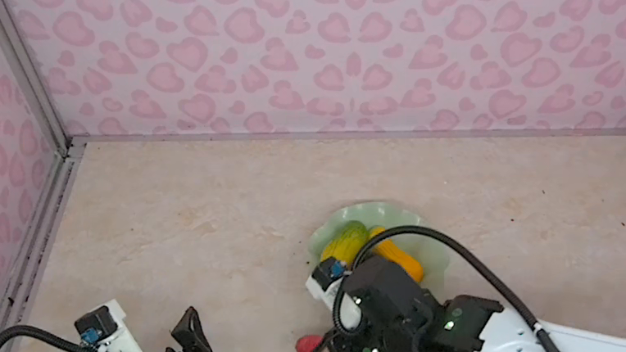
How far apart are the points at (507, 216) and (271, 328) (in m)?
0.468
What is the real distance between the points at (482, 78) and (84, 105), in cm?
77.6
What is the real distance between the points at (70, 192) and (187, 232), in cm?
25.5
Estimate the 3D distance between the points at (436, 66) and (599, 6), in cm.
29.2
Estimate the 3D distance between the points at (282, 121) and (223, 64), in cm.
17.2
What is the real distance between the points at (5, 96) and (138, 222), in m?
0.324
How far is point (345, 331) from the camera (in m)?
0.719
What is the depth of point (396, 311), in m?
0.641
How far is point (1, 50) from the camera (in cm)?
106.3
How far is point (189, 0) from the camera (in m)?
1.040
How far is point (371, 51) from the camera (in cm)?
111.8
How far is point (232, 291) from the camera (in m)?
1.017
